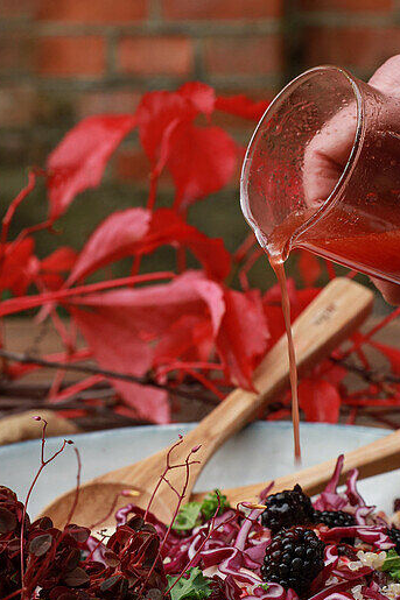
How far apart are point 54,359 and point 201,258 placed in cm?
25

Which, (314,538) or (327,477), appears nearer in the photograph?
(314,538)

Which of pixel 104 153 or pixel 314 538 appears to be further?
pixel 104 153

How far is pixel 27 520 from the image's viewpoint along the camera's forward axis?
677mm

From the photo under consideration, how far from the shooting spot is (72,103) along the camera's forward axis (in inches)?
99.7

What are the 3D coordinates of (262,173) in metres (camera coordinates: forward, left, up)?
(0.93, -0.05, 0.10)

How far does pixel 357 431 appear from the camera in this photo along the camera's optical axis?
42.3 inches

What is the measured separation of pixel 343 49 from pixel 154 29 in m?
0.42

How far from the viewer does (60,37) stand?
249 centimetres

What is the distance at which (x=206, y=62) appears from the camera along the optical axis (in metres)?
2.45

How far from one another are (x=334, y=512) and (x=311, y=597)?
0.42 ft

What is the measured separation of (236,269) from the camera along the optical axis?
2.74 metres

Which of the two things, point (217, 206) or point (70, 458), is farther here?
point (217, 206)

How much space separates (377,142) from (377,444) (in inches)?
12.0

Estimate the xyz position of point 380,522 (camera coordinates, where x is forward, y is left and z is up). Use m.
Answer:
(0.88, -0.14, -0.17)

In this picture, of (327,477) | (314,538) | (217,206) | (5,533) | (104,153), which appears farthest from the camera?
(217,206)

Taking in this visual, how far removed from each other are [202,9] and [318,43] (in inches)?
11.2

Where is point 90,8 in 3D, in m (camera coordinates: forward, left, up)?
(2.46, 0.23, 0.61)

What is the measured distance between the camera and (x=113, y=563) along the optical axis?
0.73 m

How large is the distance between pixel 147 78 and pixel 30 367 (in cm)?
119

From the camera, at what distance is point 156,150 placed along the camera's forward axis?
3.97ft

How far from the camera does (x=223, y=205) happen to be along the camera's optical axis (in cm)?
267

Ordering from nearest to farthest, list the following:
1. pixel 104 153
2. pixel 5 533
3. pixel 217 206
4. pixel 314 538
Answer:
pixel 5 533, pixel 314 538, pixel 104 153, pixel 217 206
